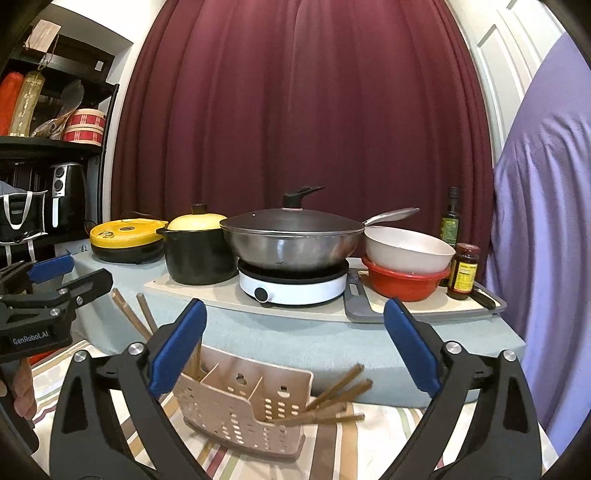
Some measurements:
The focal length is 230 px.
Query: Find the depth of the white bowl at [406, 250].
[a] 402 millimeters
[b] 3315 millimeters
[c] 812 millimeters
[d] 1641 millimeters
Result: [a]
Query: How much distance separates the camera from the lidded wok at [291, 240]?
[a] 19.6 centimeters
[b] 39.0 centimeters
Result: [b]
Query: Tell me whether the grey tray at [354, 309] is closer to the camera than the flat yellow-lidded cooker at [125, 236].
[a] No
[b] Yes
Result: [b]
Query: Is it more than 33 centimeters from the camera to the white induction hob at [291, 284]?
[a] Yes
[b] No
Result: [a]
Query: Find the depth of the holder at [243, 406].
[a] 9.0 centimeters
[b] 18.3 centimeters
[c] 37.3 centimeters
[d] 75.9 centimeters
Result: [b]
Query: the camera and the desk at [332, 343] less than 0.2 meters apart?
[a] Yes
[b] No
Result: [b]
